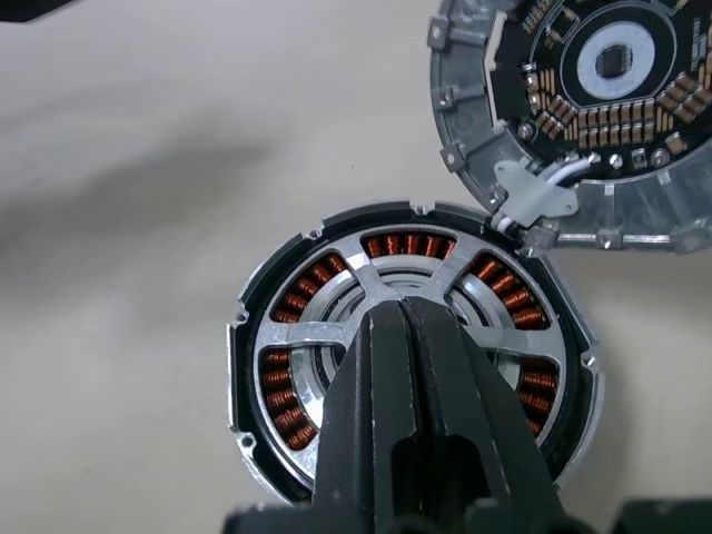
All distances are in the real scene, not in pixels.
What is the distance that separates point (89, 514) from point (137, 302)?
65mm

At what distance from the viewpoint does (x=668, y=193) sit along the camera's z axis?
95mm

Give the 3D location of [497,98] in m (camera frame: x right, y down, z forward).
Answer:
(0.037, -0.042, 0.111)

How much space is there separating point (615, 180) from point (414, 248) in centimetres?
4.9

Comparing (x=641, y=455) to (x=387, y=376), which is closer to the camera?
(x=387, y=376)

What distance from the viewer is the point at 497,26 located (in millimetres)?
107

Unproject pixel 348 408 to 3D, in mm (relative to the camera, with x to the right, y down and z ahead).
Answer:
(-1, 22, 67)

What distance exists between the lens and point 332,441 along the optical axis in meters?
0.064

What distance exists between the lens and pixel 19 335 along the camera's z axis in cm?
14.6

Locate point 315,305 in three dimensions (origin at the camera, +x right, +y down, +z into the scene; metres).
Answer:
(-0.009, 0.010, 0.111)

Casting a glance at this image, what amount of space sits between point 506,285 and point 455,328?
1.21 inches

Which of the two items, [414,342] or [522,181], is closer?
[414,342]

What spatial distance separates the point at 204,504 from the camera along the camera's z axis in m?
0.113

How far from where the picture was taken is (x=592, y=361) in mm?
97

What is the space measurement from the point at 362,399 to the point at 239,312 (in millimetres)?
55

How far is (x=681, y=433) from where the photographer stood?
112 mm

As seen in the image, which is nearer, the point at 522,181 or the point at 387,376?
the point at 387,376

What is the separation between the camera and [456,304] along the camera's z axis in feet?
0.356

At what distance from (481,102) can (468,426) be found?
0.277 ft

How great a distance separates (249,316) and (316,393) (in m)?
0.026

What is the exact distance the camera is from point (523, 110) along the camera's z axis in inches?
4.32
